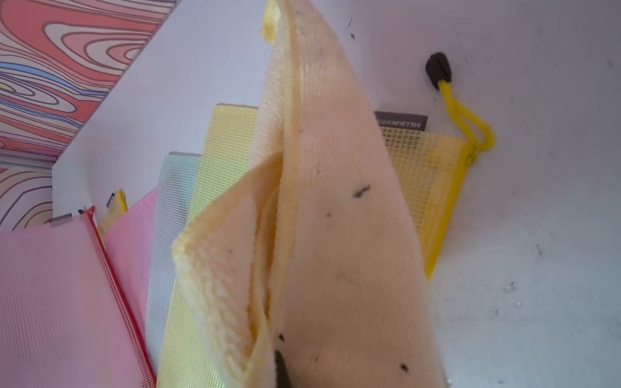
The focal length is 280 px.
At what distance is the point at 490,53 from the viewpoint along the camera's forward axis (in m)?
0.179

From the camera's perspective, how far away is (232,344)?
0.216 ft

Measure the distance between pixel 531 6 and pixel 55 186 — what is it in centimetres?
86.8

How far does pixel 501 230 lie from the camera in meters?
0.167

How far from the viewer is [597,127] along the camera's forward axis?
153mm

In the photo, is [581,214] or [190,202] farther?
[190,202]

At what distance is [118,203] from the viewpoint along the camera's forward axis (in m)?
0.409

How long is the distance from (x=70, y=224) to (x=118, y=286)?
0.122 metres

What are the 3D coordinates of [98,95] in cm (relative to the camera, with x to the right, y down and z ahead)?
(-41.3, -17.8, 49.3)

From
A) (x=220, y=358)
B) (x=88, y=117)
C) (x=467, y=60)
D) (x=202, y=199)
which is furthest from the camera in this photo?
(x=88, y=117)

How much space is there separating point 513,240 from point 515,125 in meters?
0.058

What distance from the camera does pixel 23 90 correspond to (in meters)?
0.439

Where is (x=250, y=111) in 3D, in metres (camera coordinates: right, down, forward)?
(-0.062, -0.076, 0.275)

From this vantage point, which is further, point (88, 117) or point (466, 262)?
point (88, 117)

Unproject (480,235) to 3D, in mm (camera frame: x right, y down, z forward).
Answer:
(95, 23, 171)

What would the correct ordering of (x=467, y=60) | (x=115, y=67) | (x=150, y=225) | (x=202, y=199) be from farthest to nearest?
(x=115, y=67) > (x=150, y=225) > (x=202, y=199) > (x=467, y=60)

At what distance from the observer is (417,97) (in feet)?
0.642

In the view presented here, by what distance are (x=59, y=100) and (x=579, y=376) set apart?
74.5 centimetres

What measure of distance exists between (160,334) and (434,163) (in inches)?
14.02

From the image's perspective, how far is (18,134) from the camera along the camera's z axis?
0.530m

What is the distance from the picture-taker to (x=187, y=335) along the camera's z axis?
293mm

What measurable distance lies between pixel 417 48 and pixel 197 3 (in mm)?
293

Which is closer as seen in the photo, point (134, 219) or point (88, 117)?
point (134, 219)
